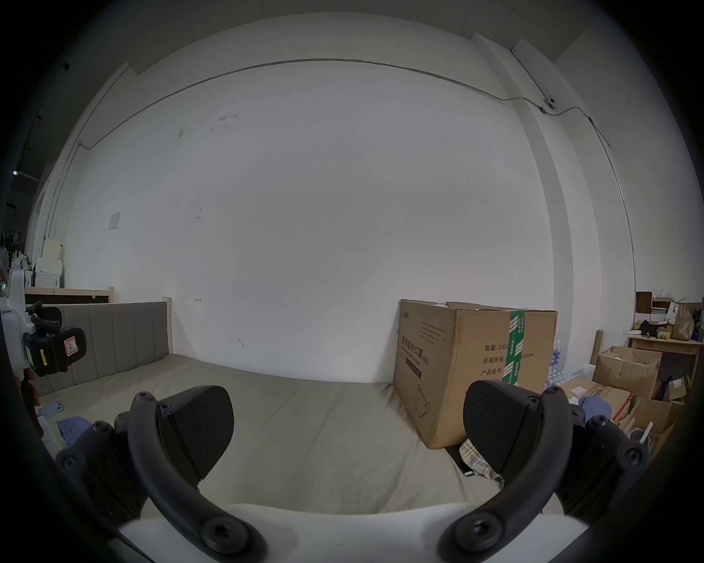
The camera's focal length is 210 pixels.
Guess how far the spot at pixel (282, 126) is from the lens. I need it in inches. 46.0 inches
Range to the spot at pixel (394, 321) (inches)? 45.3 inches
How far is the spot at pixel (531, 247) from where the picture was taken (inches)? 47.7 inches
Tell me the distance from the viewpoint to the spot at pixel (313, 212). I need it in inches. 45.3 inches
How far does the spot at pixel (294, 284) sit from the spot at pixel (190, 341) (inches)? 33.2 inches
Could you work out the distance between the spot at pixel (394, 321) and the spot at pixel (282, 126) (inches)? 60.2 inches
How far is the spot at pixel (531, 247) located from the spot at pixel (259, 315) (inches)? 77.8 inches
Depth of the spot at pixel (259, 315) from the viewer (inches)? 43.9 inches
